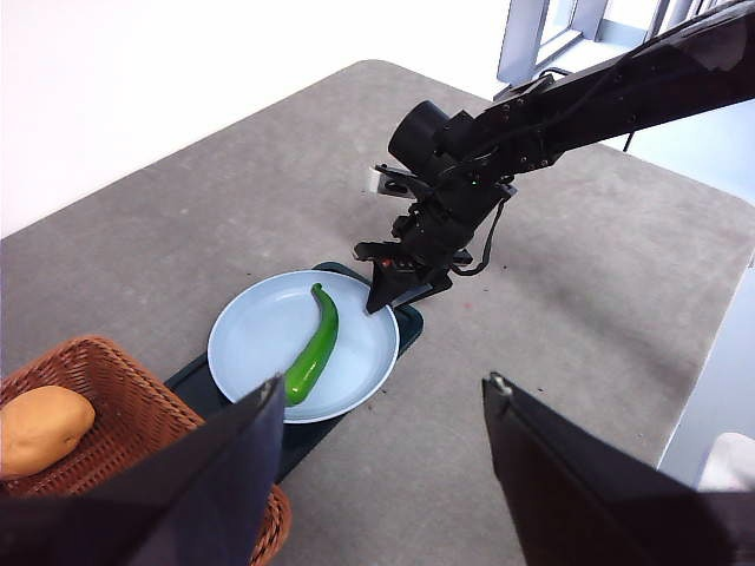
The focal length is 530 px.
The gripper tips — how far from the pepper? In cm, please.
44.7 centimeters
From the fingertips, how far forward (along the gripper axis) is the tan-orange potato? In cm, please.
26.3 centimeters
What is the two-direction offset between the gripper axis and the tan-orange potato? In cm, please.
left: 28.7 centimeters, then down: 19.6 centimeters
